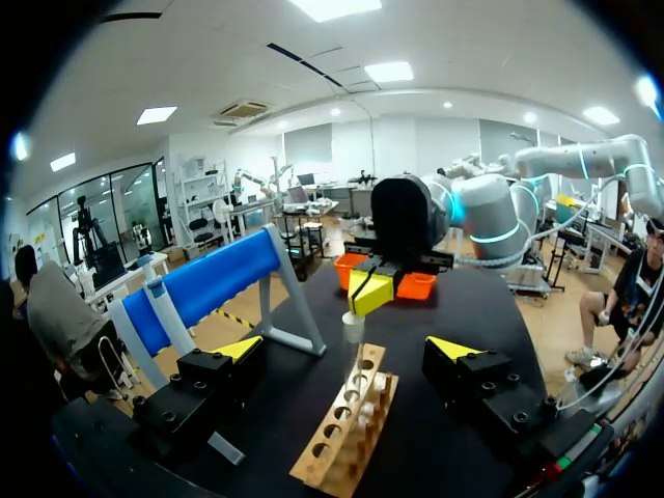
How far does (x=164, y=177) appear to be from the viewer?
3.743 meters

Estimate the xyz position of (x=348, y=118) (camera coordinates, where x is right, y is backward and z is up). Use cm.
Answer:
(13.6, -462.7, 346.7)

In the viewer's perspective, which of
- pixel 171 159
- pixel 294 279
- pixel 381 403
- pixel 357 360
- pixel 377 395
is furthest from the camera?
pixel 171 159

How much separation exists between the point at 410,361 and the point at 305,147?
20.563 feet

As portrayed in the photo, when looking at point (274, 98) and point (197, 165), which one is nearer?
point (274, 98)

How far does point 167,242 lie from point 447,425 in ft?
20.416

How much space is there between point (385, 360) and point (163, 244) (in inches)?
238.43

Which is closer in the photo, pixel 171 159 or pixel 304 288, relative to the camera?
pixel 304 288

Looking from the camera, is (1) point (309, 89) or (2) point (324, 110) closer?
(1) point (309, 89)

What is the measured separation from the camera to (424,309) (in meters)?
0.549

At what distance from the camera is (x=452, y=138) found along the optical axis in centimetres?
407.3

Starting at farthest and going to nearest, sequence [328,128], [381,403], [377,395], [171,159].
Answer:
[328,128], [171,159], [377,395], [381,403]

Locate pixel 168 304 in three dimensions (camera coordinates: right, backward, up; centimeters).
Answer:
(-17.8, -17.0, -4.6)

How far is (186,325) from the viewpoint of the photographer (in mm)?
208

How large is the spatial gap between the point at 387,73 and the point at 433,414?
11.266ft

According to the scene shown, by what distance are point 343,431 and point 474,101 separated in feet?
14.979

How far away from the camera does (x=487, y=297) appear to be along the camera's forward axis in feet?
1.847

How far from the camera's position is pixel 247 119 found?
3.776 m

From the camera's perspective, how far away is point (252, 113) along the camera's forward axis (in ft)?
10.967

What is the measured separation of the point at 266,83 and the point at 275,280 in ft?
9.120

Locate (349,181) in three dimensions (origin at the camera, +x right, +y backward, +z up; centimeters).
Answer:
(13.9, -443.6, 165.4)

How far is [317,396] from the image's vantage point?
335 mm

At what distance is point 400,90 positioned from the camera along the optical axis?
2.774 metres
